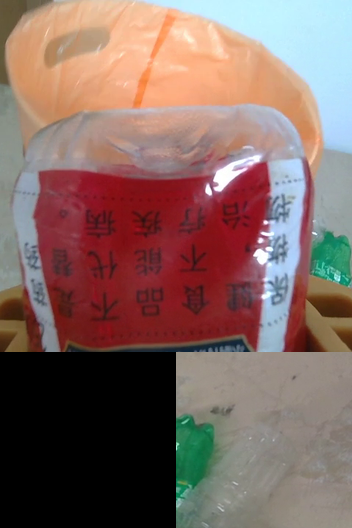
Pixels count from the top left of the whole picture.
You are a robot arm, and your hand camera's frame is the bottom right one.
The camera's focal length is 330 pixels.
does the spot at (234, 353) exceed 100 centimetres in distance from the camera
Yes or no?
No.
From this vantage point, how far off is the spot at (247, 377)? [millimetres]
444 millimetres.
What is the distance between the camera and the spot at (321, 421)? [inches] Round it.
15 inches.
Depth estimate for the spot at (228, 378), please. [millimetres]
452 millimetres.
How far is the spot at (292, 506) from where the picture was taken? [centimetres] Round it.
34 centimetres.
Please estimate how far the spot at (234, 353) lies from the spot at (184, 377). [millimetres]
78 millimetres.
